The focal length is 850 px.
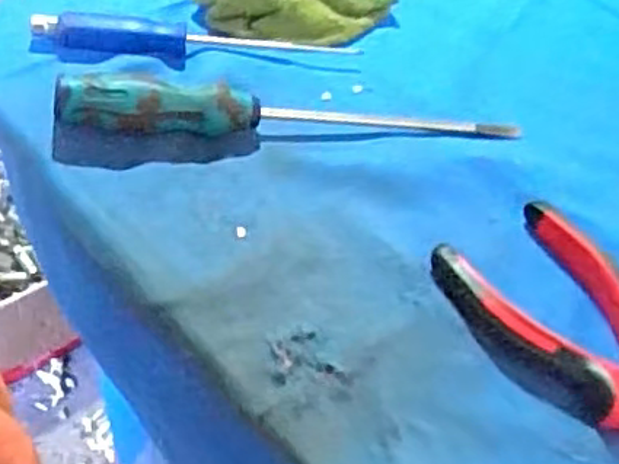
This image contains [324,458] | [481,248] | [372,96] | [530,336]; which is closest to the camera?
[324,458]

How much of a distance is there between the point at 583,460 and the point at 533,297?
0.258 ft

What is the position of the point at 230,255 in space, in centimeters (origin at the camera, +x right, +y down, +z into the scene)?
(-3.8, 1.1, 40.8)

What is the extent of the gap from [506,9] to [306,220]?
22.9 centimetres

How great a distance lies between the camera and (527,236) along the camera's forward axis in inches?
17.41

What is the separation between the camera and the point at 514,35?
0.55 meters

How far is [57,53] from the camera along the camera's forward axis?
1.540 ft

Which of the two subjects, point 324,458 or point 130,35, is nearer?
point 324,458

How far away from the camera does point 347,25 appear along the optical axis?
516 mm

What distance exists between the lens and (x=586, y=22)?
564 mm

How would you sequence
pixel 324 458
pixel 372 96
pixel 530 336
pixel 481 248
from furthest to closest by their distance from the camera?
1. pixel 372 96
2. pixel 481 248
3. pixel 530 336
4. pixel 324 458

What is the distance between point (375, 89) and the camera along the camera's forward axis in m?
0.49

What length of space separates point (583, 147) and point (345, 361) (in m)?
0.20

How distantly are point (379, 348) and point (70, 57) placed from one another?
0.24 m

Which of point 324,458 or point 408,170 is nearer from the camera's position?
point 324,458

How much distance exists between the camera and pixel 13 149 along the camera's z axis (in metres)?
0.43

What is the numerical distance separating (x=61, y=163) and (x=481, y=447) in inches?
9.16

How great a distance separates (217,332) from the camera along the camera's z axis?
0.38 m

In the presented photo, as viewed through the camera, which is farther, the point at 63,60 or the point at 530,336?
the point at 63,60

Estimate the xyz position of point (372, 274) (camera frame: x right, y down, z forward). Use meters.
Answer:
(0.028, 0.019, 0.413)

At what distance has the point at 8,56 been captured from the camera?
466 mm

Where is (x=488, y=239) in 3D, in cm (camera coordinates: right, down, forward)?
(8.5, 0.2, 44.0)

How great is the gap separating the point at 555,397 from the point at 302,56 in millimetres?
226
